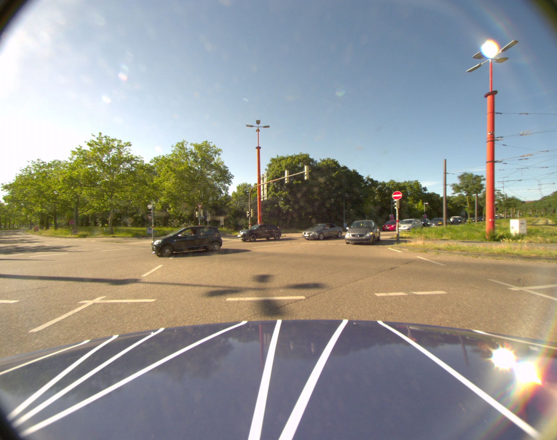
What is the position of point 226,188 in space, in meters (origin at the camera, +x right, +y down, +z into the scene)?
(-11.11, -7.01, 41.12)

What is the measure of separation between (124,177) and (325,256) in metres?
30.9

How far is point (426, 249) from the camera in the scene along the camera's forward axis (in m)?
9.32

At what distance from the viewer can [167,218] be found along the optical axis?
50.9 meters

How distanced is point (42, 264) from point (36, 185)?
3986 centimetres

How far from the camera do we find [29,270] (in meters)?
7.82

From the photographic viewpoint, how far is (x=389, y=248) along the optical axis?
439 inches

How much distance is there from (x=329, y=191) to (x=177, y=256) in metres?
29.3

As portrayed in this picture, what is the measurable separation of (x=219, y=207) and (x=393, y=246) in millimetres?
39841

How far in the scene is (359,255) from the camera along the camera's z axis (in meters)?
9.03

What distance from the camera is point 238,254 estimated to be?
10463mm

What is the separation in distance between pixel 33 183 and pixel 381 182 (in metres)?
70.1

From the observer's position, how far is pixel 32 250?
14703mm

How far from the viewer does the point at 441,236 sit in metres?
15.3

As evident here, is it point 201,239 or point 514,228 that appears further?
point 514,228

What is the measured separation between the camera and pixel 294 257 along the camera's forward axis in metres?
9.06

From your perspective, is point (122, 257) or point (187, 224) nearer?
point (122, 257)

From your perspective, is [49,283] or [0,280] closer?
[49,283]

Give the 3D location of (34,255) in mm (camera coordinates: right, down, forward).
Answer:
(-15284, 2050, 12189)

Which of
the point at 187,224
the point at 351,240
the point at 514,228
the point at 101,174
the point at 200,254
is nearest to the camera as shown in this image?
the point at 200,254

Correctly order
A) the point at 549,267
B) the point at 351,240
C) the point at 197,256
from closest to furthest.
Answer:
the point at 549,267, the point at 197,256, the point at 351,240

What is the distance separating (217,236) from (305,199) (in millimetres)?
24398

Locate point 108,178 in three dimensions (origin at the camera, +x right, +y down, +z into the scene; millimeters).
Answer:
(-22527, -5692, 25710)
